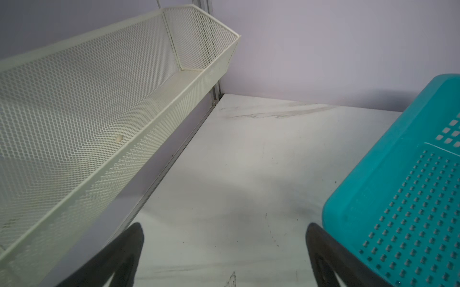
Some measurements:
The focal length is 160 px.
Compared with the jaws, the teal perforated basket at (392, 209) is off to the right.
The forward distance from the fingertips along the approach axis to the teal perforated basket at (392, 209) is 9.5 centimeters.
